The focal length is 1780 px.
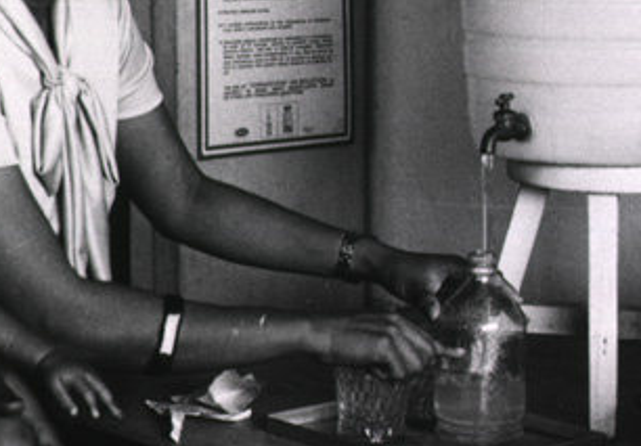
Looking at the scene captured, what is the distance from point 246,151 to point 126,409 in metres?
0.83

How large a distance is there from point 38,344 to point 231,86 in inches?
32.9

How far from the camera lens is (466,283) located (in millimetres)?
2370

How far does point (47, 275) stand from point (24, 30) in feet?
1.38

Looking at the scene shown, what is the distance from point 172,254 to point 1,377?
2.65ft

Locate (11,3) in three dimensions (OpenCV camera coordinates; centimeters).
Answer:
(-47, -33, 266)

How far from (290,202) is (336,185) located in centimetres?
12

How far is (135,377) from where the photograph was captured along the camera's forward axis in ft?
8.72

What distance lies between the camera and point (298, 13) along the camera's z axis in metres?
3.25

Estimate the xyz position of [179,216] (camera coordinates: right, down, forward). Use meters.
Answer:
(-0.24, -0.01, 2.97)

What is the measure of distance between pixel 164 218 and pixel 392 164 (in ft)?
2.01

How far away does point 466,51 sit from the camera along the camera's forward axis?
7.86 feet

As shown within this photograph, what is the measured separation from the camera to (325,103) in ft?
11.0

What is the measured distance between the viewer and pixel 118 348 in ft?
8.16

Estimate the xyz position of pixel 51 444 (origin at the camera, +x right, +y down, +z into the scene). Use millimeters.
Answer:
(-355, 293, 2349)

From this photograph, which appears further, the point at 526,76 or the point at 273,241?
the point at 273,241

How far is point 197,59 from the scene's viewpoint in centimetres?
309

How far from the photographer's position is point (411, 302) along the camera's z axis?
2.72 m

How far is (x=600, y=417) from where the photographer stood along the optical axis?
7.66 ft

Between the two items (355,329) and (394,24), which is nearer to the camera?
(355,329)

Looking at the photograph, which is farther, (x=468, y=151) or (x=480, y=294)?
(x=468, y=151)
